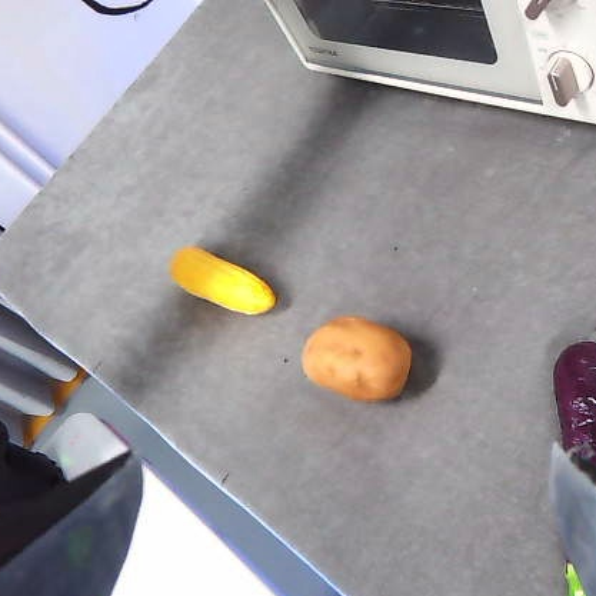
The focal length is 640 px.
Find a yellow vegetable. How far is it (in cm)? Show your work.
Pixel: (205, 275)
Edge pixels: (214, 302), (232, 263)
Span in the image = √((232 − 214)² + (302 − 263)²) = 43 px
Physical span ≈ 4.0 cm
Distance = focal length × physical span / span in the image = 640 × 4.0 / 43 = 59.5 cm
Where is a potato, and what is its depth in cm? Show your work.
Pixel: (353, 356)
Edge pixels: (308, 339), (407, 377)
Span in the image = √((407 − 308)² + (377 − 339)²) = 106 px
Physical span ≈ 8.4 cm
Distance = focal length × physical span / span in the image = 640 × 8.4 / 106 = 50.7 cm
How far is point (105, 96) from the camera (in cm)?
148.5
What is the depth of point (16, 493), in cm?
55.4
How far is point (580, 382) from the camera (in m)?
0.408
